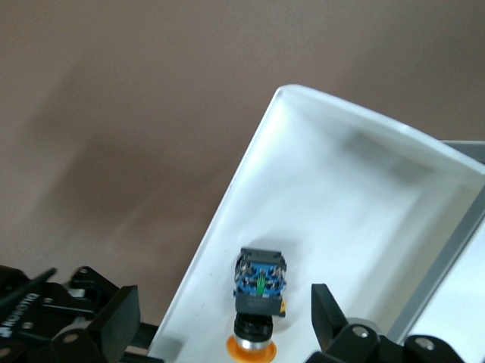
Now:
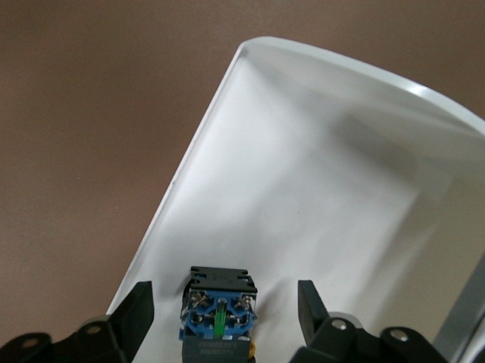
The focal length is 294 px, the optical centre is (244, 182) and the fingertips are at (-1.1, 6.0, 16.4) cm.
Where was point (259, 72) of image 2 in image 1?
[291, 106]
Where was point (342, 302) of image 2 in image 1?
[354, 278]
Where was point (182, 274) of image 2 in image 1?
[235, 250]
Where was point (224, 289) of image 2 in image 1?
[263, 263]
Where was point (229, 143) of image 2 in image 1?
[270, 160]
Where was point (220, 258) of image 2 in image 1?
[264, 242]
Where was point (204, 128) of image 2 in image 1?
[251, 148]
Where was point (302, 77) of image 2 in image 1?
[324, 111]
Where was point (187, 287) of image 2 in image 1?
[239, 261]
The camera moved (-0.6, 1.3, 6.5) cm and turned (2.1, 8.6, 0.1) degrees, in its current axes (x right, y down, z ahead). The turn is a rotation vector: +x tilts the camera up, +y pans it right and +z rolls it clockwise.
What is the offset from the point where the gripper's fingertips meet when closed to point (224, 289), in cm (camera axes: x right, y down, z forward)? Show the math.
Match in image 1: (263, 263)
Lens distortion: small, but there's too little parallax to triangulate reliably
Depth ≈ 14.6 cm
Right of the camera = (x - centre x) * depth / focal length = (224 - 244) * 14.6 / 294 = -1.0 cm
Down from the camera = (y - centre y) * depth / focal length = (289 - 182) * 14.6 / 294 = 5.3 cm
From the fingertips = (right, down, depth) - fingertips = (-1.0, 5.3, 14.6) - (-1.1, 6.0, 16.4) = (0.1, -0.7, -1.8) cm
Between the fingers? yes
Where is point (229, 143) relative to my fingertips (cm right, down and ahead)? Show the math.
Match in image 1: (270, 160)
Lens distortion: small
Corrected for the turn = (270, 160) rotated by (-2.1, -8.6, -0.1) degrees = (226, 171)
Parallax in y = 171 - 143 = 28 px
Pixels from centre = 171 - 182 = -11 px
Depth = (focal length * move down - pixels from centre * move ahead) / parallax = (294 * 1.3 - (-11) * 6.5) / 28 = (382.2 - (-71.5)) / 28 = 453.7 / 28 = 16.2 cm
Right of the camera = (x - centre x) * depth / focal length = (229 - 244) * 16.2 / 294 = -0.8 cm
Down from the camera = (y - centre y) * depth / focal length = (143 - 182) * 16.2 / 294 = -2.1 cm
From the fingertips = (right, down, depth) - fingertips = (-0.8, -2.1, 16.2) - (-1.1, 6.0, 16.4) = (0.3, -8.1, -0.2) cm
Between the fingers? no
